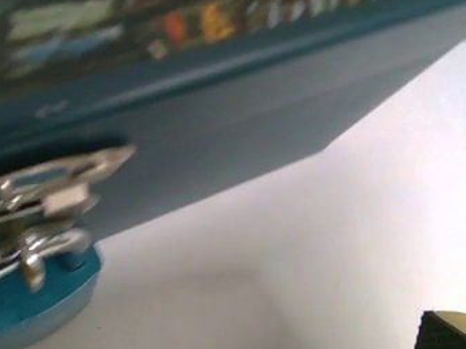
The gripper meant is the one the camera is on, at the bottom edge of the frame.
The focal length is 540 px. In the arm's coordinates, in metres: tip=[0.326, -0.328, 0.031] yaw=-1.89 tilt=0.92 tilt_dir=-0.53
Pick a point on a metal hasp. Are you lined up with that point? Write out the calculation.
Metal hasp: at (29, 257)
Going straight down, the gripper lands at: (162, 347)
Gap right in the picture ≈ -0.026 m
Gap up in the picture ≈ 0.008 m
Picture right, in the arm's axes = (cos(yaw), sin(yaw)) = (cos(-1.89), sin(-1.89)) = (-0.314, -0.949)
Picture up, in the arm's axes = (-sin(yaw), cos(yaw)) = (0.949, -0.314)
Move = gap right × picture right + gap up × picture up = -0.026 × (-0.314, -0.949) + 0.008 × (0.949, -0.314) = (0.016, 0.022) m
Goal = tip + move = (0.326, -0.328) + (0.016, 0.022) = (0.342, -0.306) m
Distance to move = √(0.016² + 0.022²) = 0.027 m
Lined up (within 0.02 m)? 0.027 ≥ 0.02, so no
